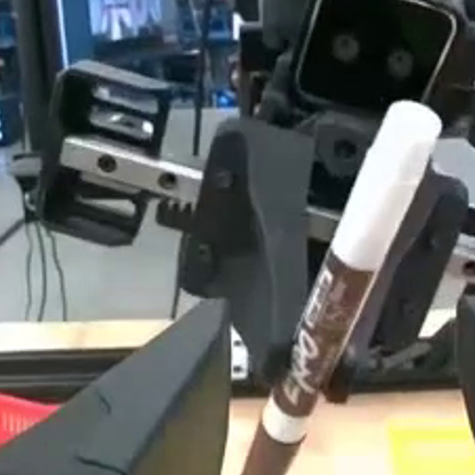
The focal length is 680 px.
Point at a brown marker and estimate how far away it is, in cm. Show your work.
Pixel: (396, 164)
Edge pixels: (307, 302), (357, 324)
Size in the image = √((357 − 307)² + (324 − 302)²) = 55 px
Physical size ≈ 1.1 cm
Distance from the camera = focal length × physical size / size in the image = 680 × 1.1 / 55 = 13.6 cm
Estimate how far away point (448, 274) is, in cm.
22.5
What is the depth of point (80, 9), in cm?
99.5
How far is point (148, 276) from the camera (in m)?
3.088
